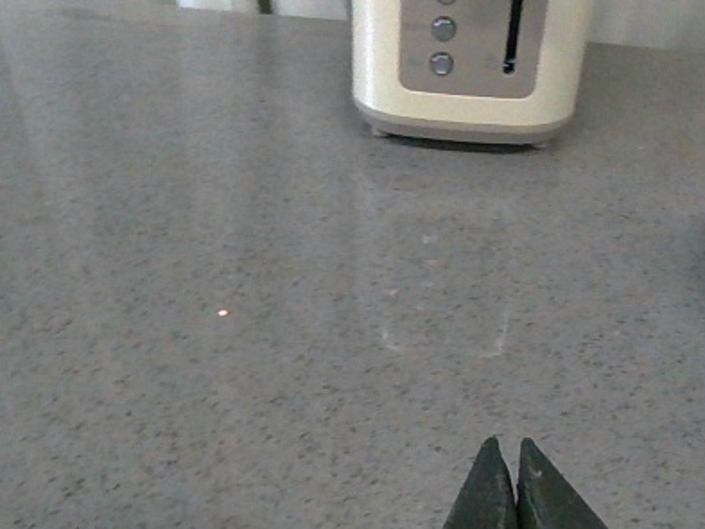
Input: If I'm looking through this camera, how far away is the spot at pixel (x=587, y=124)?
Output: 0.562 metres.
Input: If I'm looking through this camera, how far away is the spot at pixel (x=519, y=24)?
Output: 0.433 metres.
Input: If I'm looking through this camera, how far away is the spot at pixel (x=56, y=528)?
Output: 0.265 metres.
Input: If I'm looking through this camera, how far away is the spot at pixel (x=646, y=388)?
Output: 0.321 metres.
